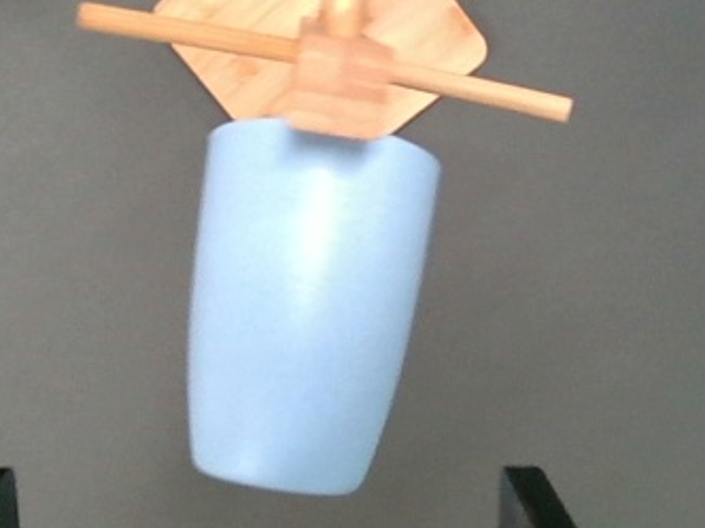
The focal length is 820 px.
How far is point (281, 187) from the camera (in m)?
0.237
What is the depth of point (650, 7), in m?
0.549
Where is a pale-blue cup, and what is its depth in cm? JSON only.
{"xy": [313, 230], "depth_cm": 23.4}
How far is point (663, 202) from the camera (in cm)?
57.8
